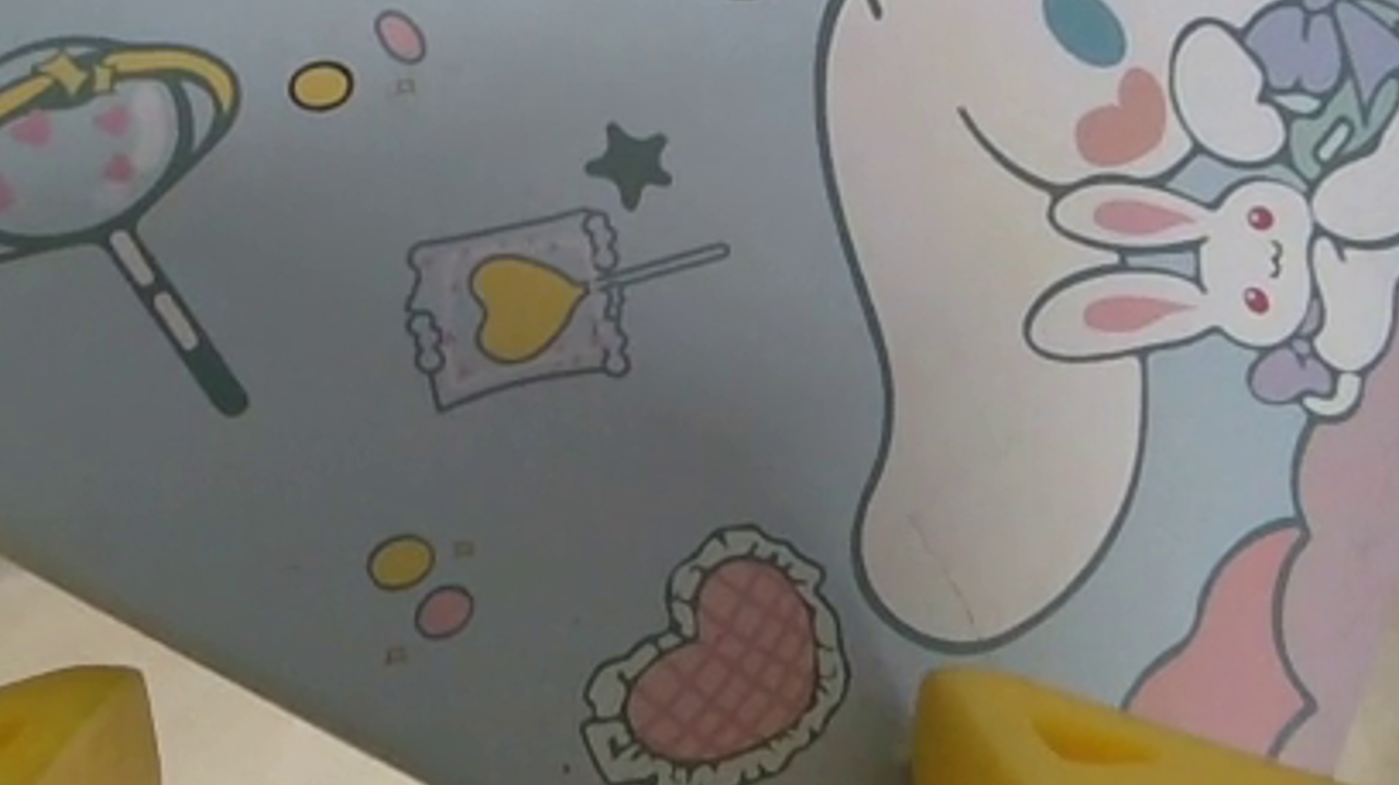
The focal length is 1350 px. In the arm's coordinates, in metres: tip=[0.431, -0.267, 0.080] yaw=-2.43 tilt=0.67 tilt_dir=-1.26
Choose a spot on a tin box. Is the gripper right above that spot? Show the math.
Tin box: pixel (471, 35)
Where the gripper would land: (527, 743)
Gap right in the image ≈ -0.008 m
Gap up in the image ≈ 0.046 m
Image right, in the arm's axes = (cos(yaw), sin(yaw)) = (cos(-2.43), sin(-2.43)) = (-0.757, -0.653)
Image up, in the arm's axes = (-sin(yaw), cos(yaw)) = (0.653, -0.757)
Move = gap right × image right + gap up × image up = -0.008 × (-0.757, -0.653) + 0.046 × (0.653, -0.757) = (0.036, -0.030) m
Goal = tip + move = (0.431, -0.267) + (0.036, -0.030) = (0.467, -0.297) m
Length of the move = √(0.036² + (-0.030)²) = 0.047 m
Lined up (within 0.02 m)? 0.047 ≥ 0.02, so no
